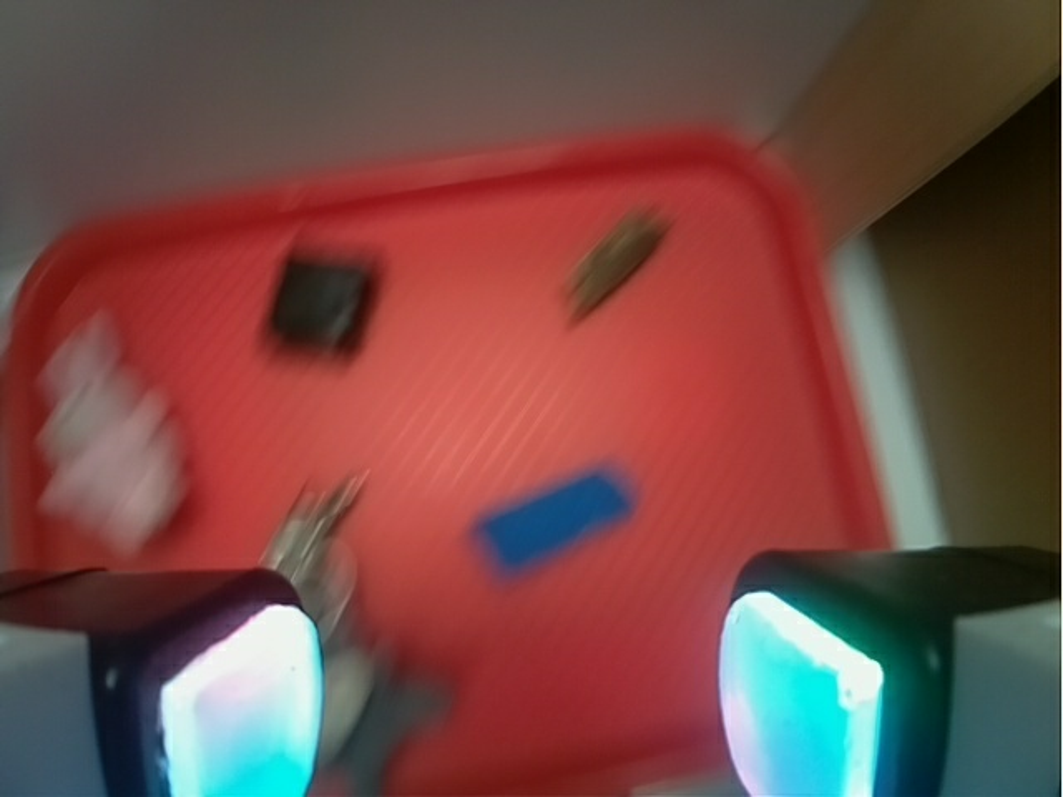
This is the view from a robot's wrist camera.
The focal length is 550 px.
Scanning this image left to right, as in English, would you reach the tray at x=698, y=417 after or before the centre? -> After.
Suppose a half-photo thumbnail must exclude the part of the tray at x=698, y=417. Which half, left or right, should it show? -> Left.
